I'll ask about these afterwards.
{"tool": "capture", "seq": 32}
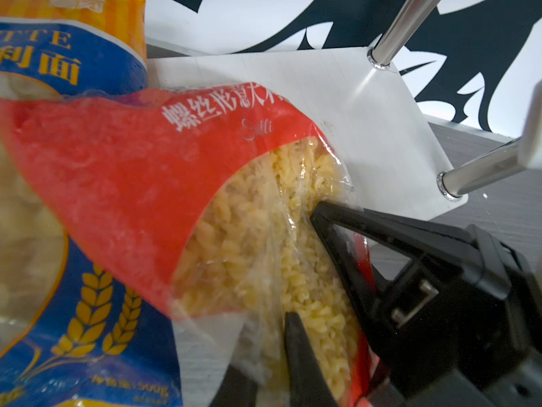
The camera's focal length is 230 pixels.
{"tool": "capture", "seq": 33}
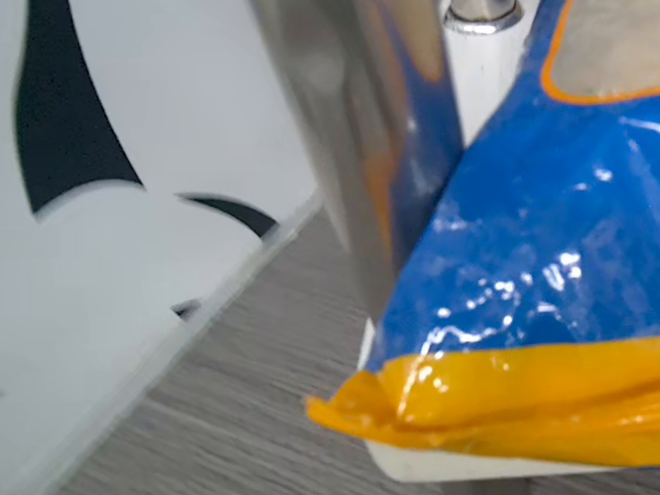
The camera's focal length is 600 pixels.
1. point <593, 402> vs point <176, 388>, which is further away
Point <176, 388>
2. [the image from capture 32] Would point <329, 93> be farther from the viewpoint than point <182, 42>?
No
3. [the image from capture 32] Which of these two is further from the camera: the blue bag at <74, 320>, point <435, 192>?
Point <435, 192>
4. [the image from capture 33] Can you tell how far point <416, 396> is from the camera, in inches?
3.5 inches
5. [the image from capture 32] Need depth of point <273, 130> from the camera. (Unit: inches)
5.3 inches
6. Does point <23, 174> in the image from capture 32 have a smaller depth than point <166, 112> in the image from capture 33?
Yes
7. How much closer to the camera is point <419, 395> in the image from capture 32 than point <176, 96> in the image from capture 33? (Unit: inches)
9.6 inches
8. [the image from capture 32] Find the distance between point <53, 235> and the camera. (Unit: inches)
3.2 inches
